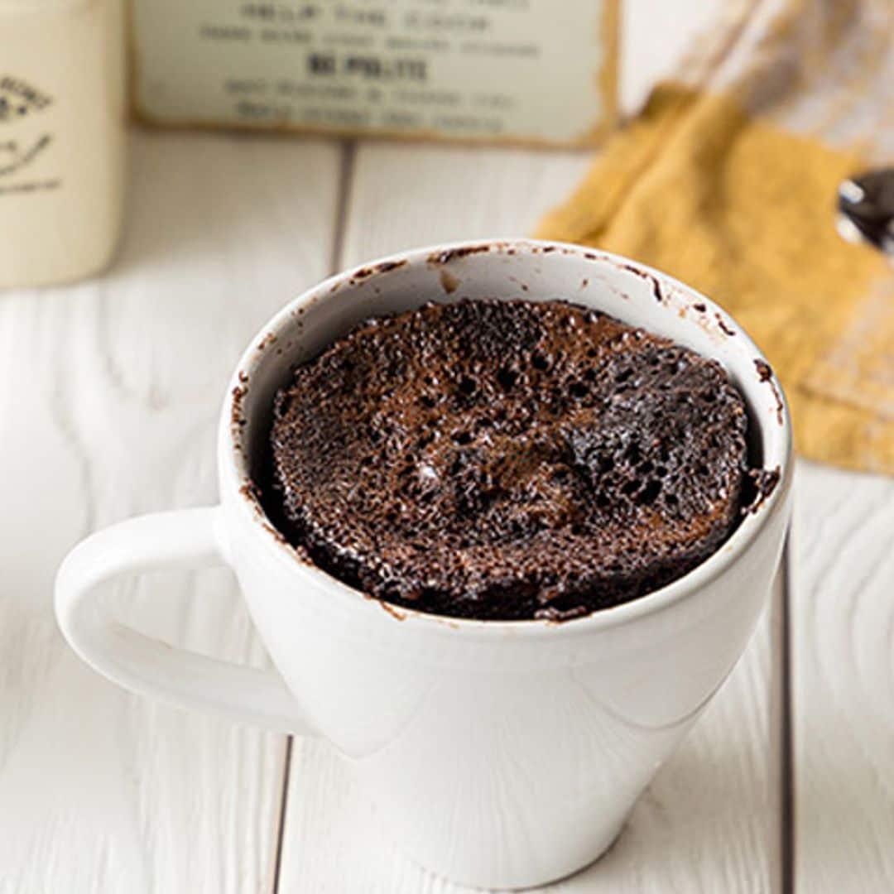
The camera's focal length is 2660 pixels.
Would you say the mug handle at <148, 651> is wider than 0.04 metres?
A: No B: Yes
A
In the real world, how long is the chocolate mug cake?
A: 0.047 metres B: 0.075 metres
B
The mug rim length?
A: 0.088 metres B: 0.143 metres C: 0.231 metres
A
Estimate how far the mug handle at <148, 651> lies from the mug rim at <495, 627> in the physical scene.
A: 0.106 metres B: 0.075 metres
B
